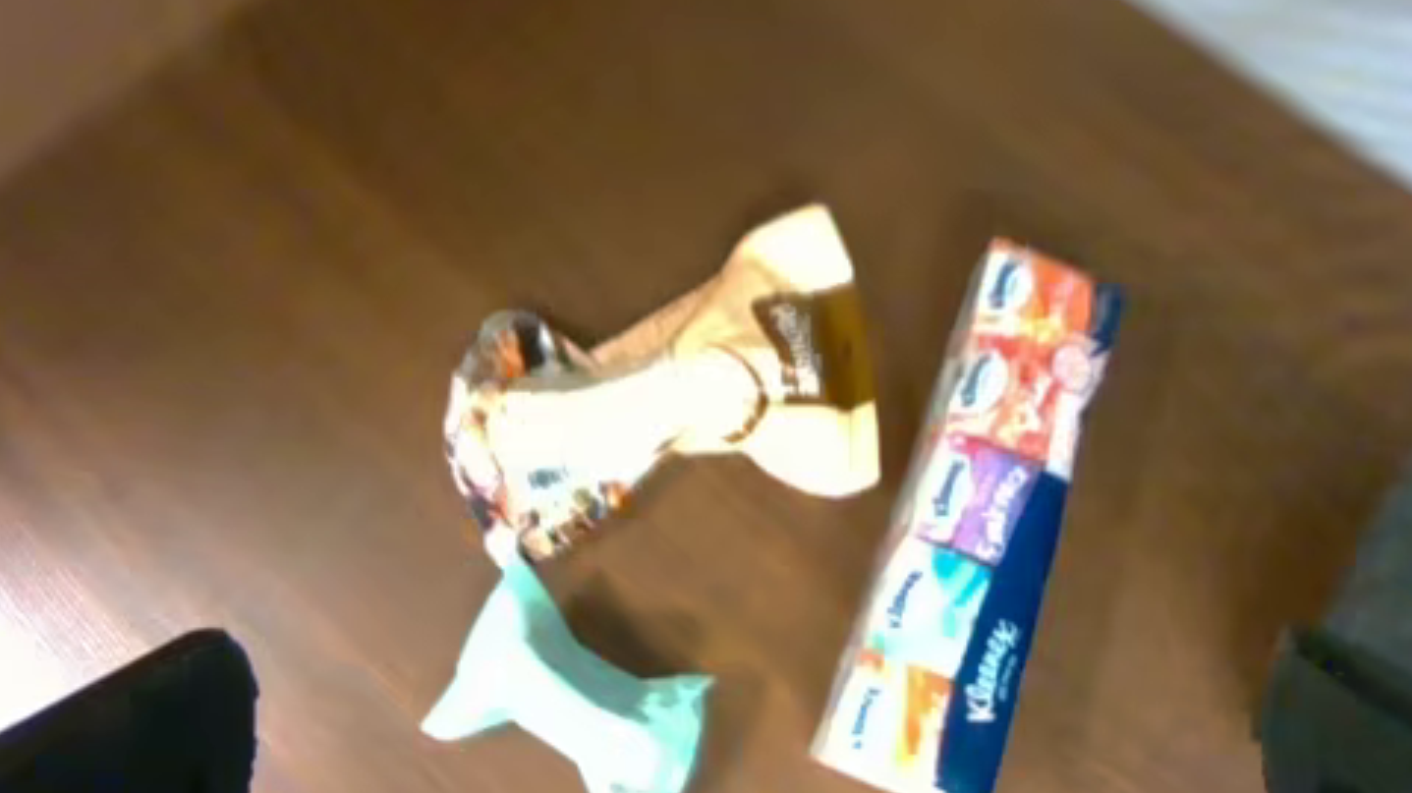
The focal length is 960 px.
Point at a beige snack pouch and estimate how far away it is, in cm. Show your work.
Pixel: (735, 372)
Opposite edges: (446, 431), (864, 343)
Apparent span = √((864 − 446)² + (431 − 343)²) = 427 px
Physical span ≈ 21.5 cm
Distance from the camera = focal length × physical span ÷ apparent span = 960 × 21.5 ÷ 427 = 48.3 cm
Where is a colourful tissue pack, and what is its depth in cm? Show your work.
Pixel: (924, 694)
Opposite edges: (896, 791), (1070, 268)
Apparent span = √((1070 − 896)² + (791 − 268)²) = 551 px
Physical span ≈ 26.1 cm
Distance from the camera = focal length × physical span ÷ apparent span = 960 × 26.1 ÷ 551 = 45.5 cm
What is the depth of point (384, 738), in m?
0.445
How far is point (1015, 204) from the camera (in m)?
0.564
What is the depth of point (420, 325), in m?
0.517
